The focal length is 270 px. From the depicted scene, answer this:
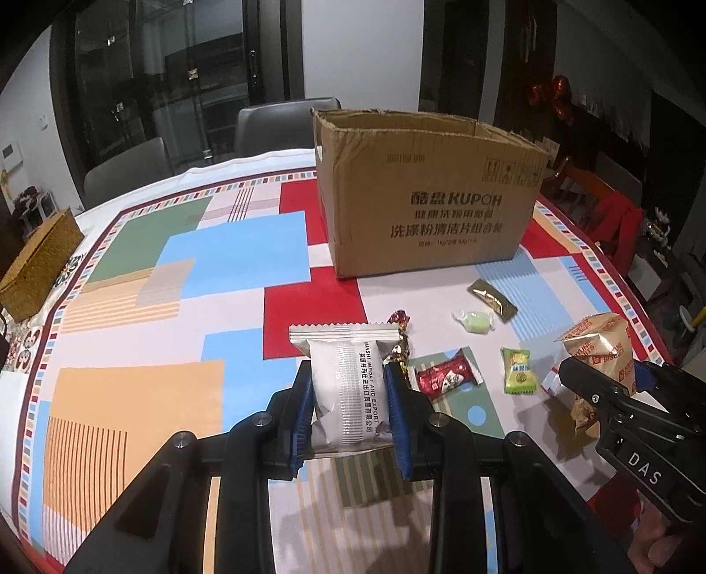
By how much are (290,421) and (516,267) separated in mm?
331

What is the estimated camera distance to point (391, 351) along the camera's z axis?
12.0cm

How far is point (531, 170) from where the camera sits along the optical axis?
0.21 m

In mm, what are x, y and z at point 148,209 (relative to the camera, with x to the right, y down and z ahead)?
(-429, -192, 438)

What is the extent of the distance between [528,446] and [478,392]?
0.15 meters

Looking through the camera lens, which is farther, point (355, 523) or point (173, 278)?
point (173, 278)

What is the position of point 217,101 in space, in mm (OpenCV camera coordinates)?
(-1482, -2219, 2162)

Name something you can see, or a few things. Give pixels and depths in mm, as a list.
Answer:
- patterned tablecloth (132,397): 183 mm
- silver-white foil packet (346,393): 97 mm

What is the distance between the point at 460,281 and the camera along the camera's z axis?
282 millimetres

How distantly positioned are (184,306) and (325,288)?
158 millimetres

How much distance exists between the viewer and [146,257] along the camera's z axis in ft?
1.05

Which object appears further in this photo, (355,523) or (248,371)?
(248,371)

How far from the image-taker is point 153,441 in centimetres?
15.9

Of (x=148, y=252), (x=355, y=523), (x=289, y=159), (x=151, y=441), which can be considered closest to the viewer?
(x=355, y=523)

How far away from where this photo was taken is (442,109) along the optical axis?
105.00 inches

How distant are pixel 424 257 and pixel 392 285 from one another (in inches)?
1.77

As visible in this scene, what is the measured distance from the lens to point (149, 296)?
26.8cm

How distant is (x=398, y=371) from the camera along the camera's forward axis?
0.11 metres
